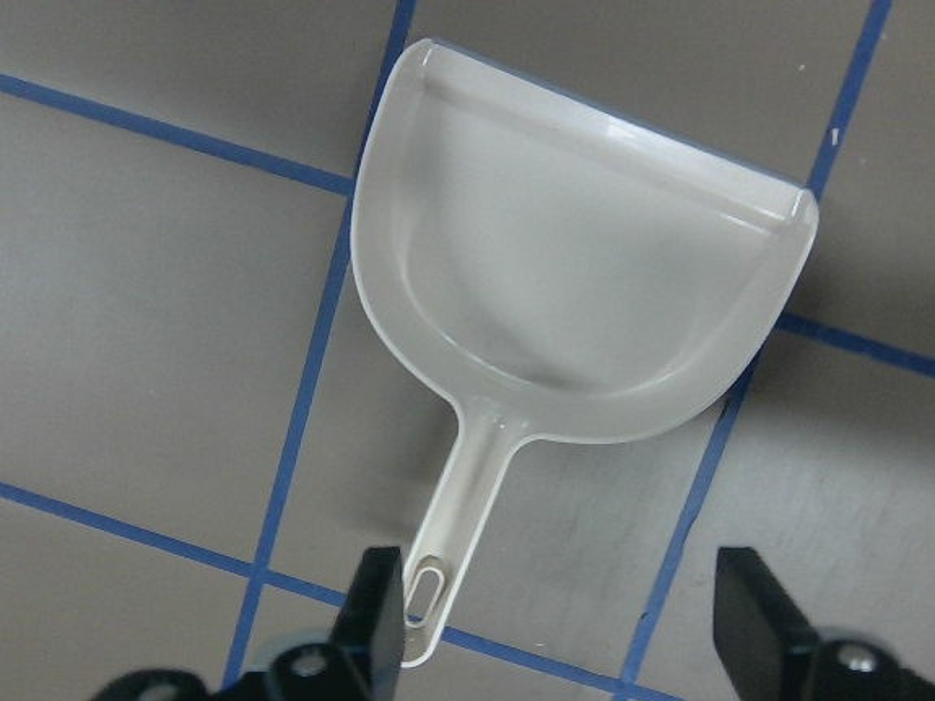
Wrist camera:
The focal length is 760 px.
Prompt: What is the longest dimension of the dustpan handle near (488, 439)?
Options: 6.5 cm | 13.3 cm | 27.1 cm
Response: 13.3 cm

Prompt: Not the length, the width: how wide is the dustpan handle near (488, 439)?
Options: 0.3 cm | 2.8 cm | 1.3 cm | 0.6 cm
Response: 2.8 cm

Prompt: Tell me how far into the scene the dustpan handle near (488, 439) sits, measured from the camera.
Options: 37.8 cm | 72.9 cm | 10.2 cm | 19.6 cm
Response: 37.8 cm

